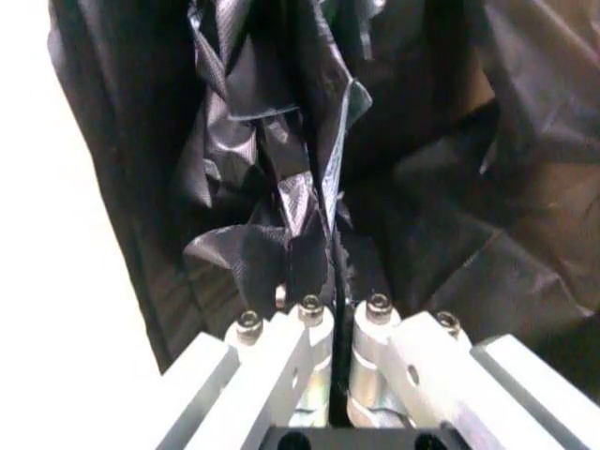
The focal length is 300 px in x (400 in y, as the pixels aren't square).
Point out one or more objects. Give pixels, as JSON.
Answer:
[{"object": "garbage bag", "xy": [319, 187]}]

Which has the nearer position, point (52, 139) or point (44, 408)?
point (52, 139)

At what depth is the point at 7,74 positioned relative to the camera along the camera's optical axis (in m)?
0.19

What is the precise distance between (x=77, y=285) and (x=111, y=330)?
0.139 feet

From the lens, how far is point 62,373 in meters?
0.26

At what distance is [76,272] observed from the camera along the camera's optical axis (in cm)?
24.0

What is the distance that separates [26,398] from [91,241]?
0.12 metres

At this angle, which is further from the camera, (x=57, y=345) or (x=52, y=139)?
(x=57, y=345)

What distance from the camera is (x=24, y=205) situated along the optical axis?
0.21 metres

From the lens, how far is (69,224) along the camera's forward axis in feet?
0.75

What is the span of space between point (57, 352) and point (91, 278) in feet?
0.19

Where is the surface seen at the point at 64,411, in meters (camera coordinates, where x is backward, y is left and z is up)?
(-0.268, 0.211, -0.122)

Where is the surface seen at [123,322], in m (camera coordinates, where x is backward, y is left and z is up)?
(-0.268, 0.158, -0.063)

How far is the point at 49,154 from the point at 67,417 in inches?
7.11

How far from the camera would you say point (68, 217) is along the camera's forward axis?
227mm

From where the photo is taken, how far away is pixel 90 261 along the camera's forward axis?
0.24 m

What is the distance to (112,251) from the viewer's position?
248 mm
